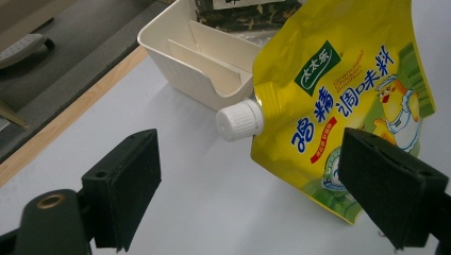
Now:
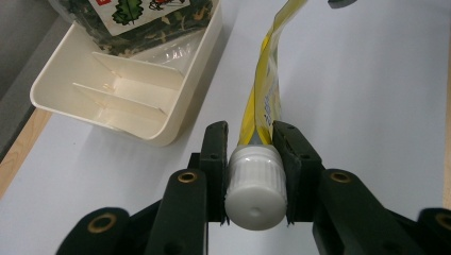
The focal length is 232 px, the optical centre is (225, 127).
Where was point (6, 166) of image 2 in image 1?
[83, 100]
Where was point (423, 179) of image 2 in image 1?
out of view
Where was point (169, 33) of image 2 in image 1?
[257, 22]
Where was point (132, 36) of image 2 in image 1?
[228, 15]
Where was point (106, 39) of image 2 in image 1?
[207, 12]
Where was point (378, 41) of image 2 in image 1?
out of view
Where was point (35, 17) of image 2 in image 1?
[122, 10]
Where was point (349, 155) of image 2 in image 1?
hidden
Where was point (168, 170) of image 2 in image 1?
hidden
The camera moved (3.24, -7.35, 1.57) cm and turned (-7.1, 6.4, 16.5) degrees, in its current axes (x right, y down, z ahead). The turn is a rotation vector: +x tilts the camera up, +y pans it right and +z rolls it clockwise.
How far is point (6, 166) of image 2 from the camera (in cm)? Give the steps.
In image 1: (83, 100)
Lens distortion: small
Without the rotation = (83, 100) rotated by (7.1, -6.4, -16.5) degrees = (36, 117)
Shift in y = 117 − 166 = -49 px
Pixels from centre = 117 − 127 = -10 px
Depth = (focal length × move down − pixels from centre × move ahead) / shift = (232 × (-7.35) − (-10) × 1.57) / (-49) = (-1705.2 − (-15.7)) / (-49) = -1689.5 / (-49) = 34.5 cm
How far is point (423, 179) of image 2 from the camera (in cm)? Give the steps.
In image 1: out of view, so can't triangulate
Estimated depth ≈ 23.3 cm
